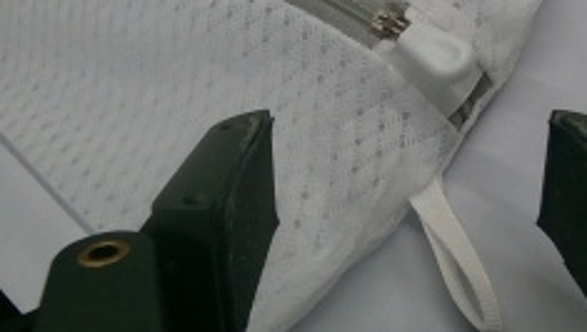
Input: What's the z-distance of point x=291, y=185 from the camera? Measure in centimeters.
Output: 12.6 cm.
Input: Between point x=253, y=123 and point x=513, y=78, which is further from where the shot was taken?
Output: Point x=513, y=78.
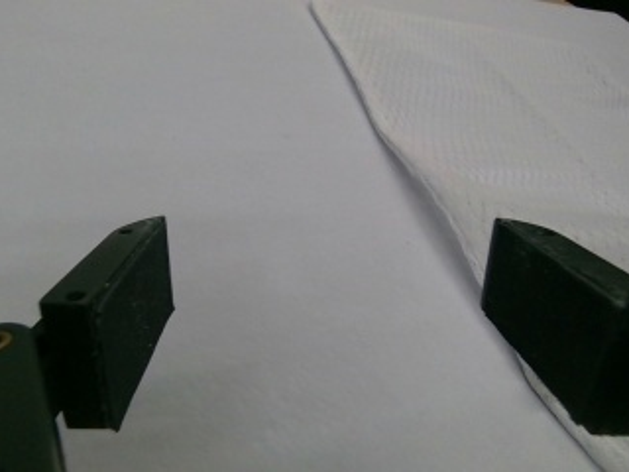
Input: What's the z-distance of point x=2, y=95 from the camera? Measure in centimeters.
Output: 19.4 cm.
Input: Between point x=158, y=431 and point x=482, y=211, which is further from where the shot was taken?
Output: Point x=482, y=211.
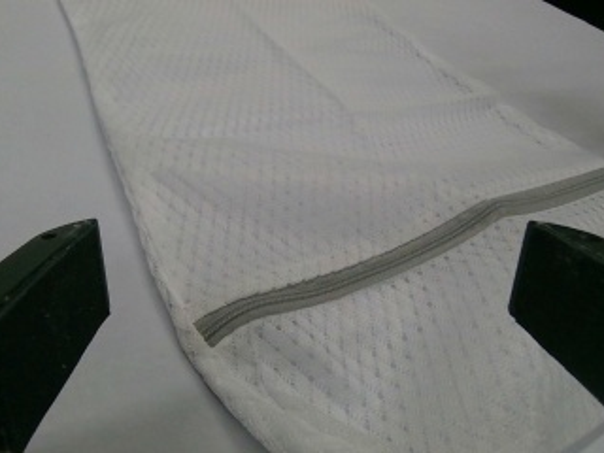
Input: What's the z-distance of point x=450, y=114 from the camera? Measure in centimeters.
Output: 31.2 cm.
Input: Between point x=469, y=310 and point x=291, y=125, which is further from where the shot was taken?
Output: Point x=291, y=125.
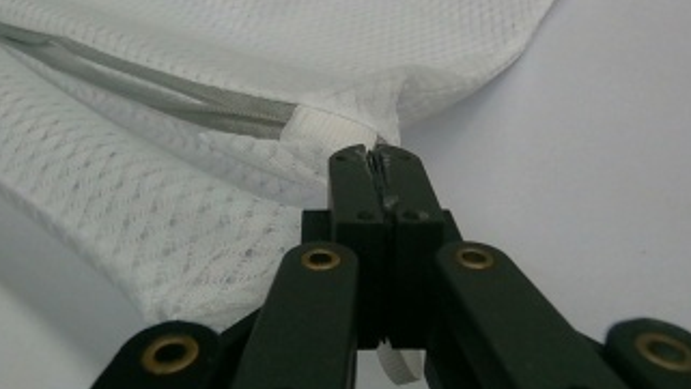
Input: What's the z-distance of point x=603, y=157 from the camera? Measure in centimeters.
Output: 21.0 cm.
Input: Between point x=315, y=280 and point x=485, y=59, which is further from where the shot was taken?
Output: Point x=485, y=59.
